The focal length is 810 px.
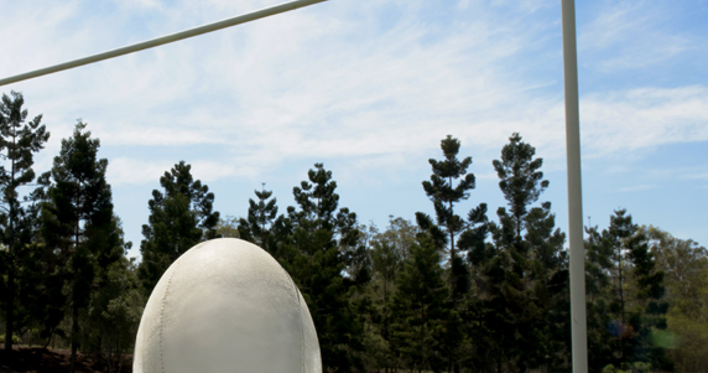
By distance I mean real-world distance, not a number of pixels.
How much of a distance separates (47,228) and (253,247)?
3418cm

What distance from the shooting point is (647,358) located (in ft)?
123

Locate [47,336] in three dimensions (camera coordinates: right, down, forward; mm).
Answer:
(-13934, 6816, 35654)

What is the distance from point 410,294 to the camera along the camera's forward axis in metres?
34.2

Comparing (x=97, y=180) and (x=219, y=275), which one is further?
(x=97, y=180)

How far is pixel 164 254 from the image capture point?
104 ft

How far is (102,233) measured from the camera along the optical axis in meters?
35.0

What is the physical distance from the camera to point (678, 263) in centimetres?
5233

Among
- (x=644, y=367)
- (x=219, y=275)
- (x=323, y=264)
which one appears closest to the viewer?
(x=219, y=275)

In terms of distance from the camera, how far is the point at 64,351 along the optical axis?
130 feet

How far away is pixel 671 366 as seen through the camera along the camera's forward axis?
38813 mm

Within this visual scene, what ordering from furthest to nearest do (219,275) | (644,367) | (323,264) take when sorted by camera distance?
(644,367) → (323,264) → (219,275)

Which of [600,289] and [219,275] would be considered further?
[600,289]

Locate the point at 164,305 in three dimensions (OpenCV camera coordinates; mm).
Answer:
(-622, 389, 2600)

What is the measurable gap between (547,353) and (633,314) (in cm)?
519

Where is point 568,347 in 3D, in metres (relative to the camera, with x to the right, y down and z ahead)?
(9.04, 6.88, 35.27)

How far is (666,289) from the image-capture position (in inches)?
1823

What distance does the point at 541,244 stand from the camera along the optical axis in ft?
120

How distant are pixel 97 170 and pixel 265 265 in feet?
113

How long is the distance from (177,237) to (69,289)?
7331 mm

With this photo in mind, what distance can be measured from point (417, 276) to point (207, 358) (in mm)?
32191

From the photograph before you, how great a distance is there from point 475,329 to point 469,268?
10.3ft

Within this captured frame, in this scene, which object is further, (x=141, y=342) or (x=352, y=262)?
(x=352, y=262)
